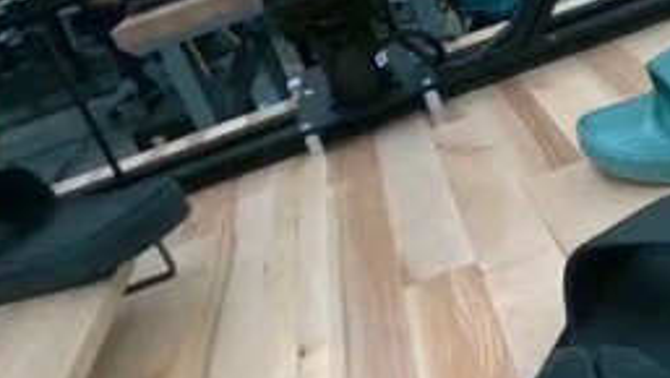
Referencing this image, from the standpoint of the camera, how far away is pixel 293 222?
0.63 m

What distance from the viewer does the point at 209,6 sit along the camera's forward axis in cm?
210.0

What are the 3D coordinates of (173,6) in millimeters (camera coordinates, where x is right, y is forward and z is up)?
(-362, 2149, 427)

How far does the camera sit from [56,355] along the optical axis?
18.24 inches

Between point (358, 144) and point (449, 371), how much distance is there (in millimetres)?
363

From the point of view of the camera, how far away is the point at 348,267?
1.734 ft

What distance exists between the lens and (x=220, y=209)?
708mm

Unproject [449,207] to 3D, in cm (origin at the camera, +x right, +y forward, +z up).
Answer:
(7.6, 55.0, -1.2)

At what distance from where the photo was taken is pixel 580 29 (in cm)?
73.3

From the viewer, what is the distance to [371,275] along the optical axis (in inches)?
20.03

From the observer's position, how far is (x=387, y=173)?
2.115 feet

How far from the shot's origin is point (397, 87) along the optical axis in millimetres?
753

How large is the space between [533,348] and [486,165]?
22.8cm

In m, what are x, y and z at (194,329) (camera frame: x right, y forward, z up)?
(-0.081, 0.536, -0.086)
